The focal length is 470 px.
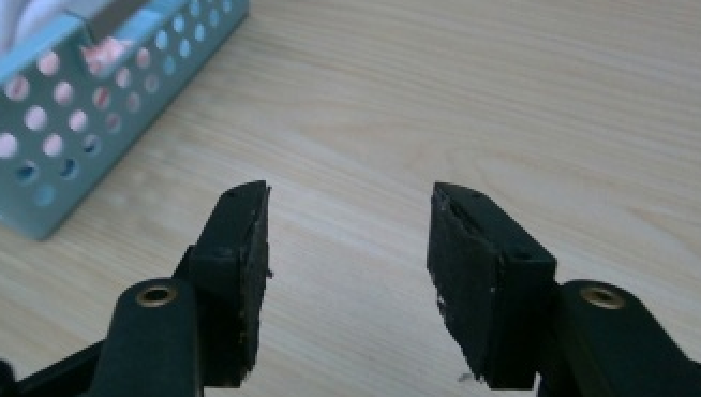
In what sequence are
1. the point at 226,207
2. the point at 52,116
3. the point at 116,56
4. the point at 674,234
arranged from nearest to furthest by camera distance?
the point at 226,207, the point at 52,116, the point at 116,56, the point at 674,234

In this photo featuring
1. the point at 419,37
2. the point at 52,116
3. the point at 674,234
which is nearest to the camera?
the point at 52,116

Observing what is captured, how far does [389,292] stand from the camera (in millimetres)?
191

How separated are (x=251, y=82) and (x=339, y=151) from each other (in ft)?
0.231

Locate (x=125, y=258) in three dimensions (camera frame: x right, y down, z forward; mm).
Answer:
(-96, 26, 192)

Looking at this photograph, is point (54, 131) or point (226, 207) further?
point (54, 131)

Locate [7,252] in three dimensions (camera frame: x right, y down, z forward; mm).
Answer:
(-149, 24, 190)

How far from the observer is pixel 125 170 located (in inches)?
8.59

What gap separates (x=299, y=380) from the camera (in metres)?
0.169

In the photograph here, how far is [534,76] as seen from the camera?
272mm

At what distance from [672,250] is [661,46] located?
0.486 ft

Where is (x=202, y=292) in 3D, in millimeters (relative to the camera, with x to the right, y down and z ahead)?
(-23, 15, 72)

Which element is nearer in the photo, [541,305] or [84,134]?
[541,305]

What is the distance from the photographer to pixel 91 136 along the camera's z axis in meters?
0.199

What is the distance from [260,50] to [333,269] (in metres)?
0.151

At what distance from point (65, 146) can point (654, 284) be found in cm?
24.8

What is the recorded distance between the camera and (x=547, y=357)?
73mm

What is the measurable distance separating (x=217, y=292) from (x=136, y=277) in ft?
0.444

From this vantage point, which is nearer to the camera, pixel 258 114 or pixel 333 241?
pixel 333 241

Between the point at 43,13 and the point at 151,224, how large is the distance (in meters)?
0.133

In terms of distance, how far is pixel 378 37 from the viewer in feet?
0.943

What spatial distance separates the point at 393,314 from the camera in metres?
0.186

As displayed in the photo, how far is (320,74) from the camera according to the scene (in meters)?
0.265
